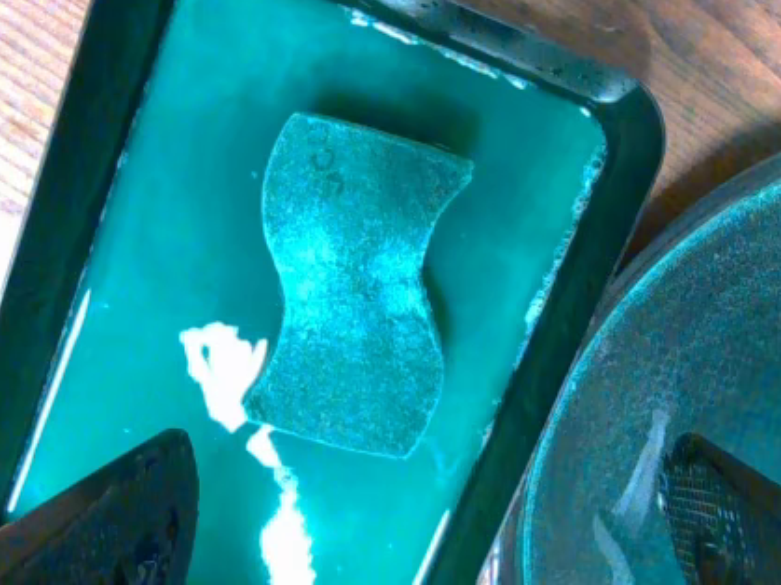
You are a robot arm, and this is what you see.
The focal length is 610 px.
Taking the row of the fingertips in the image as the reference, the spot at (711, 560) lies below it.
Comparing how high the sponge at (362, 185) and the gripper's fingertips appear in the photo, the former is higher.
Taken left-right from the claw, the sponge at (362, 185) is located 2.3 cm left.
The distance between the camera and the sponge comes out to 21.1 cm.
